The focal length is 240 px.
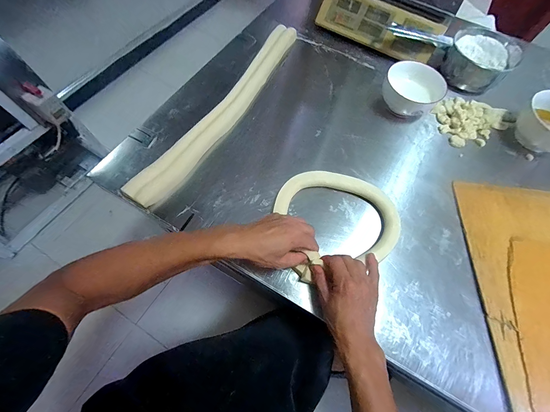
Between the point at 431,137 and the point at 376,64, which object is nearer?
the point at 431,137

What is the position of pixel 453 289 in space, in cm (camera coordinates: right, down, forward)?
(32.9, 15.3, 44.9)

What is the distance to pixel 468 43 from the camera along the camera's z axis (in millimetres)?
672

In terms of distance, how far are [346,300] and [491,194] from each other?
1.469 ft

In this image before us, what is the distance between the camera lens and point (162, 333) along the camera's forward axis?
3.764 feet

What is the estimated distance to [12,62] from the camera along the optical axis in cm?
95.1

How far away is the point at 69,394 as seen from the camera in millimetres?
958

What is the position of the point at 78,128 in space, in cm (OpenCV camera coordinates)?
(-105.3, -41.8, 130.6)

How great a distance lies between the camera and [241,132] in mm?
572

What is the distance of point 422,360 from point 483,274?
20.5cm

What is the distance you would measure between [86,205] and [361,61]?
1.495 metres

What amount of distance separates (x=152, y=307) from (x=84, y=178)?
869mm

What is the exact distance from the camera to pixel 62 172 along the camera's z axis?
134.5 cm

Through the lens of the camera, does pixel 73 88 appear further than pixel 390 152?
Yes

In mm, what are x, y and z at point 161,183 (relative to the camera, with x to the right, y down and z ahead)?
(-226, -44, 488)

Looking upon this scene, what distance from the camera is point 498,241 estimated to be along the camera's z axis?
490 millimetres

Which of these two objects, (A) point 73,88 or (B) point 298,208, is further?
(A) point 73,88

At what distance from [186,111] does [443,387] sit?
730 millimetres

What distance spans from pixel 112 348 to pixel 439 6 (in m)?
1.680

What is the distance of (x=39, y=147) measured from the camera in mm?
1153

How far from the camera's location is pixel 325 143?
57.0 cm

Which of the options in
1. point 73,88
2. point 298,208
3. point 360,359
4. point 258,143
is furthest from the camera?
point 73,88

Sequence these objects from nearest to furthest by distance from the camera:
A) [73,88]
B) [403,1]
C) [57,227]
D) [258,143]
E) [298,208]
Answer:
[298,208], [258,143], [403,1], [57,227], [73,88]
